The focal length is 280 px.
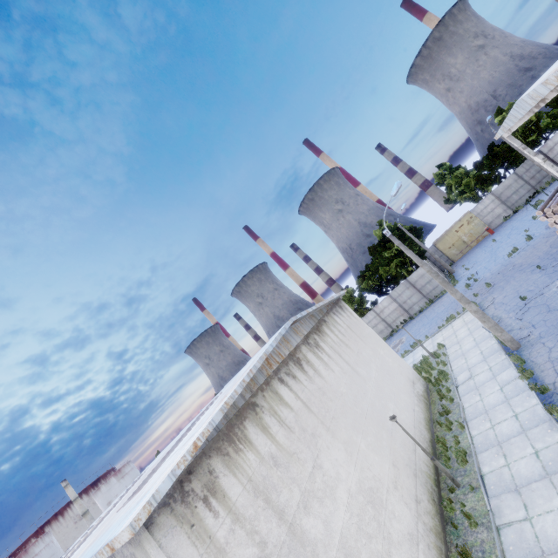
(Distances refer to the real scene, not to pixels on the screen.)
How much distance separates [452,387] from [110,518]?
17128 millimetres

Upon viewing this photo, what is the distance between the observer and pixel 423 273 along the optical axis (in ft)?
106

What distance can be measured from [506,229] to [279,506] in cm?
3757

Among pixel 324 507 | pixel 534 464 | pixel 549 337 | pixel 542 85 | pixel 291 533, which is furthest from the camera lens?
pixel 542 85

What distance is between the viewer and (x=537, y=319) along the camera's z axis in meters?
14.8

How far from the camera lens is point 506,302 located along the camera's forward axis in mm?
18766

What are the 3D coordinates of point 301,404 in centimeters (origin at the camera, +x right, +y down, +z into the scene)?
(78, 441, 977)

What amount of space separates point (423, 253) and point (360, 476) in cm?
3075

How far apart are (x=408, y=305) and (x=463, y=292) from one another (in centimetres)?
755

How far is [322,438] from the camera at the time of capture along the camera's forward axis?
364 inches

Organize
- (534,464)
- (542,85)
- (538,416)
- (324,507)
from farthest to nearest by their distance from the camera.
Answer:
(542,85) > (538,416) > (534,464) > (324,507)

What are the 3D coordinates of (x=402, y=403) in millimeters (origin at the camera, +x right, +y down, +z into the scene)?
(6325, 6370, 14305)

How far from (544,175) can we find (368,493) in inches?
1635

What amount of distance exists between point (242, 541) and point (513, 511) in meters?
8.47

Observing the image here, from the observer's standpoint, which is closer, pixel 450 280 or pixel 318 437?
pixel 318 437

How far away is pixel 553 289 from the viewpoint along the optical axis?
15.9 meters

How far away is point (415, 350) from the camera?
80.3 ft

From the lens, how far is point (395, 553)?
7.85m

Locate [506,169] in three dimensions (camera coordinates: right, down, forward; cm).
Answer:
(3006, -1443, 3678)

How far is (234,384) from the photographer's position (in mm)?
9383

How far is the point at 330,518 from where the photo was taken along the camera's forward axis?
7.42 metres

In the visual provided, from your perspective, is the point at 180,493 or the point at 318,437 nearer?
the point at 180,493

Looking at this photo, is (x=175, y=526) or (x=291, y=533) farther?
(x=291, y=533)
